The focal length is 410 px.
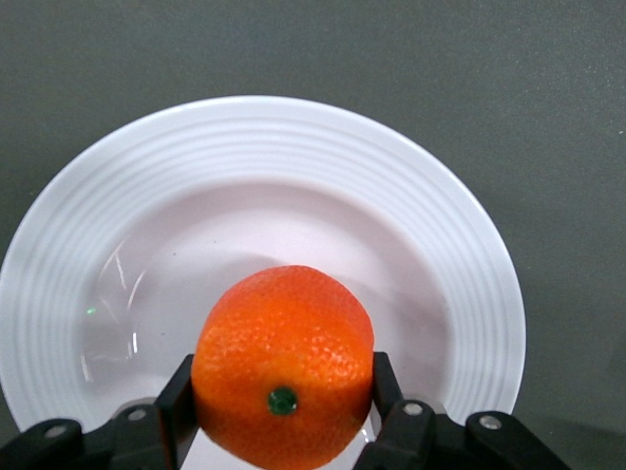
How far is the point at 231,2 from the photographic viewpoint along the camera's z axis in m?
0.165

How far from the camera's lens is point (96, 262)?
0.171 m

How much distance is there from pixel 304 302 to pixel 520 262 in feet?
0.397

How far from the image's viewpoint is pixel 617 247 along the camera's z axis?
0.195m

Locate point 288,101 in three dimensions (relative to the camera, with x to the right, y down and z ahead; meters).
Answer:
(-0.009, -0.049, 0.150)

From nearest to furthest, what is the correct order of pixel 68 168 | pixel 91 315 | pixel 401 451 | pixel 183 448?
1. pixel 401 451
2. pixel 183 448
3. pixel 68 168
4. pixel 91 315

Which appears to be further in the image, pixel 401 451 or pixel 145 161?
pixel 145 161

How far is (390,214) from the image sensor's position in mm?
166

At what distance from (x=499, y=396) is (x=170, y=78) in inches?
8.02

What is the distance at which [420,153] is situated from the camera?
156 millimetres

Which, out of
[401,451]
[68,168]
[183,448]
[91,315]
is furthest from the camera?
[91,315]

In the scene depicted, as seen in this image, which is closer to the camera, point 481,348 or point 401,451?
point 401,451

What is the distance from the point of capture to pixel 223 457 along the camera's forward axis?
0.668 ft

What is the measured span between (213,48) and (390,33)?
7.4cm

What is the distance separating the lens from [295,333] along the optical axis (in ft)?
0.410

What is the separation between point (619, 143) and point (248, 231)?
0.560 feet

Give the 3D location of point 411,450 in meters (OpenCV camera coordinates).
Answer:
(0.022, 0.048, 0.091)

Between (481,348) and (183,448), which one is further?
(481,348)

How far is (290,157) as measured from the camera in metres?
0.158

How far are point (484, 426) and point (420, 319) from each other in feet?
0.264

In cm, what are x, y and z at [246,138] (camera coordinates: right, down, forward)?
(-2.5, -3.6, 15.5)

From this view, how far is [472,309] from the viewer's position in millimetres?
177

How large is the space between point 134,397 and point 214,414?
0.088 m
